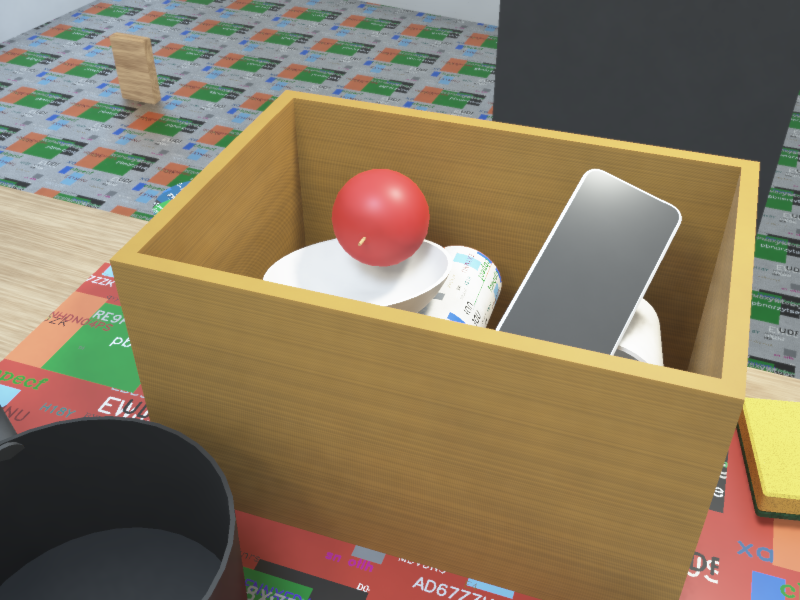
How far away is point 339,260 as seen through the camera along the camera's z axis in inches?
28.51

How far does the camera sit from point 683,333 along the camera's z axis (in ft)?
2.441

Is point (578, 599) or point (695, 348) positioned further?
point (695, 348)

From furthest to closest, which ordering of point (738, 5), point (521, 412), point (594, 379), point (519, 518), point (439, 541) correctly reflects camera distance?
point (738, 5)
point (439, 541)
point (519, 518)
point (521, 412)
point (594, 379)

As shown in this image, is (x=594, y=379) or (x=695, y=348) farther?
(x=695, y=348)

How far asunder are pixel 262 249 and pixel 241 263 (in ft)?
0.120

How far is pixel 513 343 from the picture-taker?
1.609 ft

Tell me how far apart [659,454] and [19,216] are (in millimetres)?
786

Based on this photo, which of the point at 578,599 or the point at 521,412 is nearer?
the point at 521,412

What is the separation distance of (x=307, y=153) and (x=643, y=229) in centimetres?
30.0

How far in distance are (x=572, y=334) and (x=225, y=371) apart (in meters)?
0.230

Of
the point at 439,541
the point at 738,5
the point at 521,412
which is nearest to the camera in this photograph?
the point at 521,412

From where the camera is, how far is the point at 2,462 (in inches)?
22.87

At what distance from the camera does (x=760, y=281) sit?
2458 mm

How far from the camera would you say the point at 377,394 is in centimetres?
54.5

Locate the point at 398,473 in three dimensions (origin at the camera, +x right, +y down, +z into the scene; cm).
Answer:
(-0.1, 11.4, 58.4)

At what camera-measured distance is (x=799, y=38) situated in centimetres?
152.9

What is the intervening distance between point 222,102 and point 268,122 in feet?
9.116

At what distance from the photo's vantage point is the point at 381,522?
62.2cm

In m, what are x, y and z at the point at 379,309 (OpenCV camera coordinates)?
(-0.012, 0.006, 0.514)

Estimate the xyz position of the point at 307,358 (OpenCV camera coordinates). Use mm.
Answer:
(-57, 36, 547)

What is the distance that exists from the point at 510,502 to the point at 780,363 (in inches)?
72.74

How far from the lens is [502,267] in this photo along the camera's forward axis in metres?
0.766
